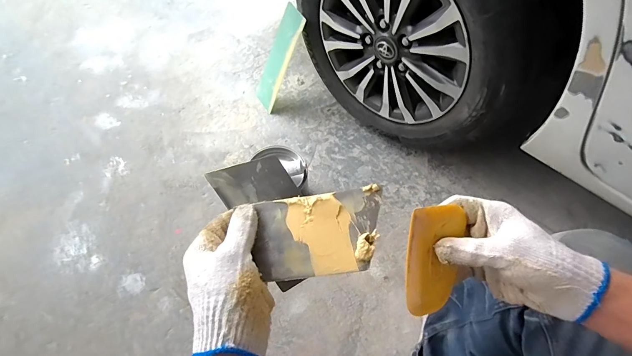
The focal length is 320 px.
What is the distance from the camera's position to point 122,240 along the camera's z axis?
86.0 centimetres

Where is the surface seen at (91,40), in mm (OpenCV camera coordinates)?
(-831, -507, 1200)

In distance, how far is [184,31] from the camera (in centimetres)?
122.4

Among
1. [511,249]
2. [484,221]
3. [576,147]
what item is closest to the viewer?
[511,249]

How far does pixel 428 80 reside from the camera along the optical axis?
0.733 m

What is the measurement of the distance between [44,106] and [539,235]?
1.378 meters

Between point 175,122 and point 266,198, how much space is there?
0.841 m

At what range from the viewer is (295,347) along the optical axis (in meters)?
0.744

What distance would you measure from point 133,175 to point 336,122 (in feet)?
2.054

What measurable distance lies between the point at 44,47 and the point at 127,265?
0.936 metres

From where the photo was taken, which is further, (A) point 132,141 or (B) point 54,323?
(A) point 132,141

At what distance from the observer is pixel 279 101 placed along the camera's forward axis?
3.514 feet

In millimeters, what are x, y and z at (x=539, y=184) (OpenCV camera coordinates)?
(631, 19, 915)

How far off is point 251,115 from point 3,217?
722 mm

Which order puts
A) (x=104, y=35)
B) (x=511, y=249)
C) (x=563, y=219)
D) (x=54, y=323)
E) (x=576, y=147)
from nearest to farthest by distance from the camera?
1. (x=511, y=249)
2. (x=576, y=147)
3. (x=54, y=323)
4. (x=563, y=219)
5. (x=104, y=35)

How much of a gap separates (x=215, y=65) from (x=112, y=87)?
34.7 cm

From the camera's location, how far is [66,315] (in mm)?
770

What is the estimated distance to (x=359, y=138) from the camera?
1.003 meters

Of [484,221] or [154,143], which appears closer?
[484,221]

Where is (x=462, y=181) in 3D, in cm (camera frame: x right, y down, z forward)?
(42.1, 0.9, 93.2)

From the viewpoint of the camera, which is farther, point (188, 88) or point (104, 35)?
point (104, 35)

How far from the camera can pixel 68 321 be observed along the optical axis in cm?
76.5

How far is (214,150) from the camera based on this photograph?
993 millimetres
